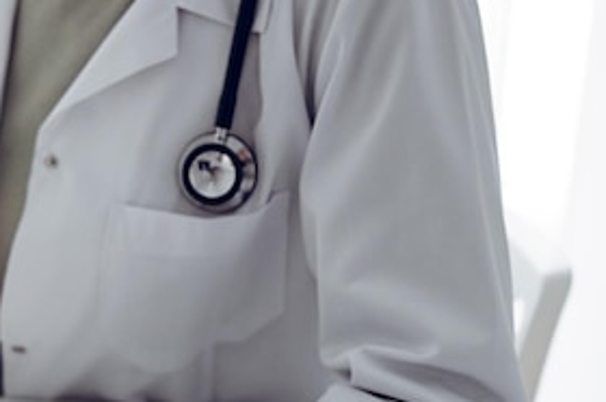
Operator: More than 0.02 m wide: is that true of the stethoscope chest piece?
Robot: yes
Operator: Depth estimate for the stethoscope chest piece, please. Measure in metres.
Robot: 1.26 m.
